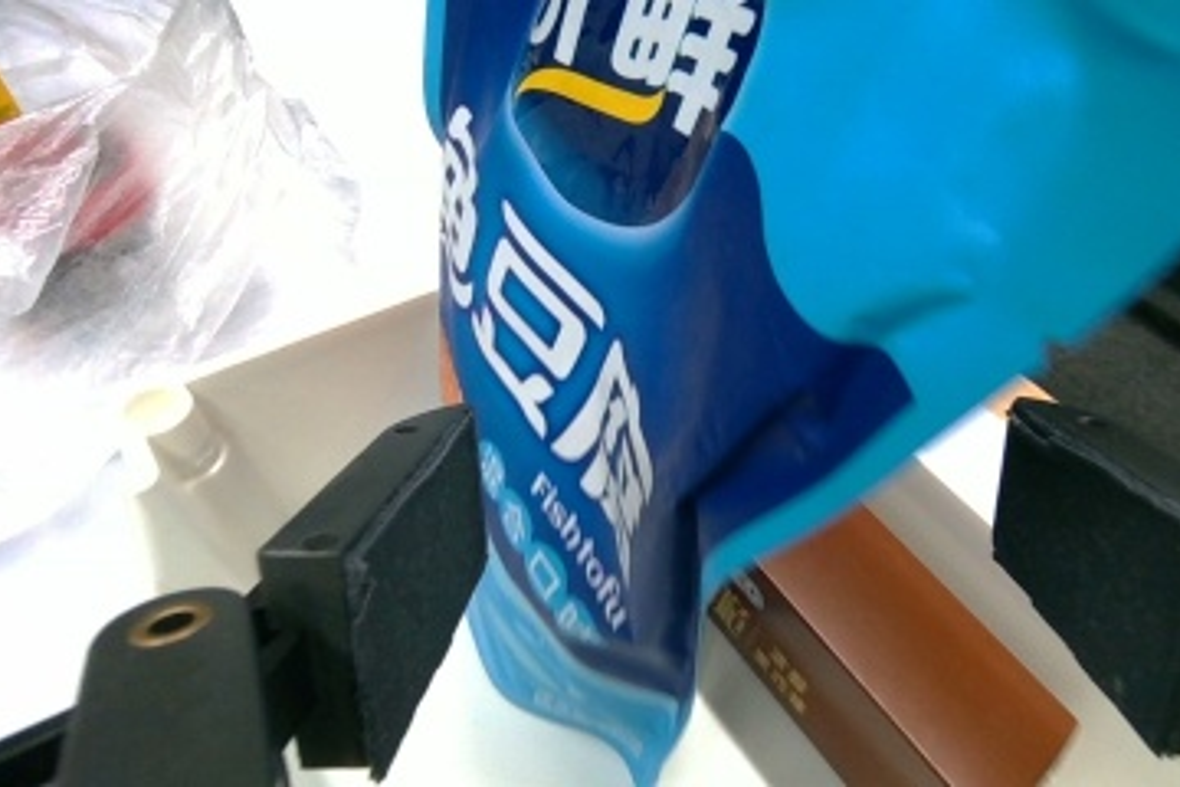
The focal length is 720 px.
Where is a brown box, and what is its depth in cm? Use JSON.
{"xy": [903, 654], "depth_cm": 21.2}
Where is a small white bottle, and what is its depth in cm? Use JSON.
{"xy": [185, 431], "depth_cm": 19.8}
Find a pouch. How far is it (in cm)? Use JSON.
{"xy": [676, 329], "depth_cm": 11.0}
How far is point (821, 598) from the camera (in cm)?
21.9
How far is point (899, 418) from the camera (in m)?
0.07
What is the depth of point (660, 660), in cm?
14.6
